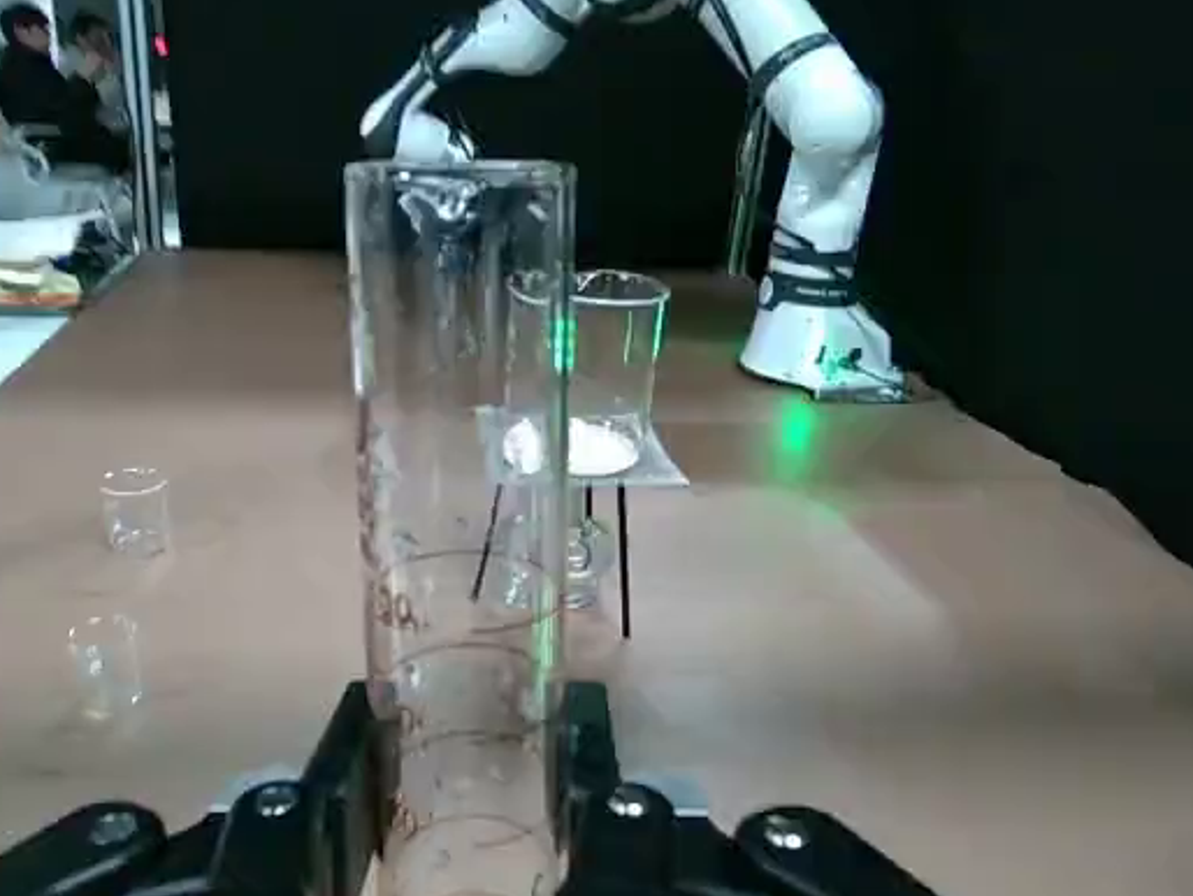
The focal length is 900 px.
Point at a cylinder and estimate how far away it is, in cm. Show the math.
Pixel: (453, 370)
Edge pixels: (363, 571), (562, 571)
Apparent size = 562 - 363 = 199 px
Physical size ≈ 2.8 cm
Distance from the camera = focal length · physical size / apparent size = 900 · 2.8 / 199 = 12.7 cm
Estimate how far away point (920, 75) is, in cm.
128.4
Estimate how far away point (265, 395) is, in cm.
104.2
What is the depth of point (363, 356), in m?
0.12
